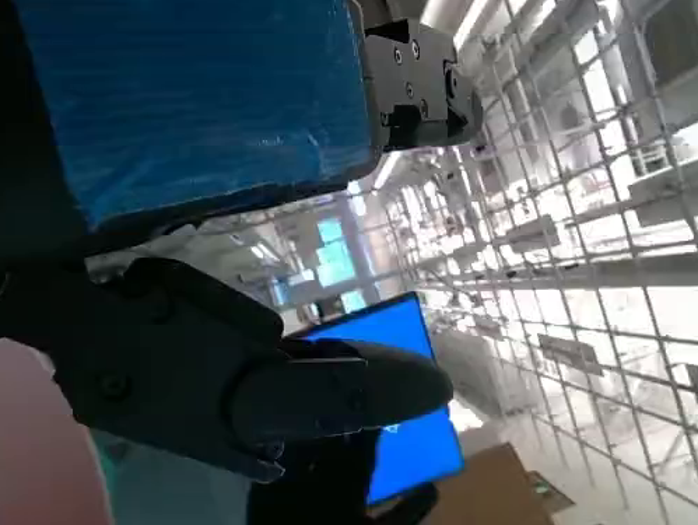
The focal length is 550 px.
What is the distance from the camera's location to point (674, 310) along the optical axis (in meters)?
3.399

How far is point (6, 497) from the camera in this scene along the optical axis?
320mm

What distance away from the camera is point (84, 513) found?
336 millimetres

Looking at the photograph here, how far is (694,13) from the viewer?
267.4 centimetres

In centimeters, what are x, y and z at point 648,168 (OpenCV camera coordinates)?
(184.7, -57.9, 327.9)

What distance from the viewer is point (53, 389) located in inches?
12.76

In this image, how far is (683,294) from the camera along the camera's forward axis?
329.5 cm

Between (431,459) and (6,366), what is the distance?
1342 millimetres

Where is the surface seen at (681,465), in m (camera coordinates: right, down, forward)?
(2.328, 1.418, 3.615)

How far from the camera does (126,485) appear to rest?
1085 millimetres

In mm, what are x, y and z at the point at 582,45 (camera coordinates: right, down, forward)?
(1547, -1435, 3571)

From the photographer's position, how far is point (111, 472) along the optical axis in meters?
1.089

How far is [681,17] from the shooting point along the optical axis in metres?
2.755

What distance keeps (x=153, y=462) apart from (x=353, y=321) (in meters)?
0.559

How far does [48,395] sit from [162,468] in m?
0.833
